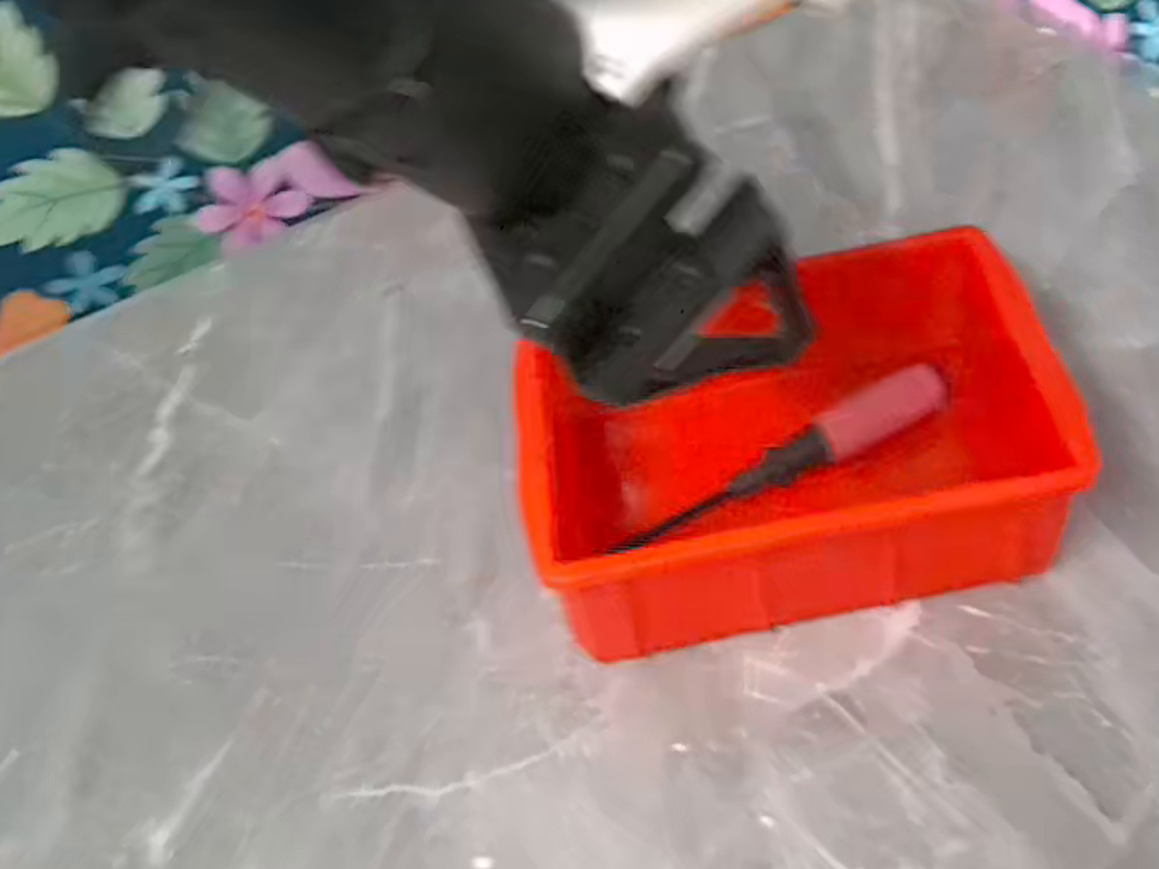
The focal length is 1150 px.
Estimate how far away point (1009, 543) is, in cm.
42.3
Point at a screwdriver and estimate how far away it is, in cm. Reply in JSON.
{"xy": [809, 446], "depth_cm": 47.2}
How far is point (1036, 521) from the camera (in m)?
0.417
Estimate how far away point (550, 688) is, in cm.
43.0
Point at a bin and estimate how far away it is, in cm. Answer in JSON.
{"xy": [809, 565], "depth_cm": 40.9}
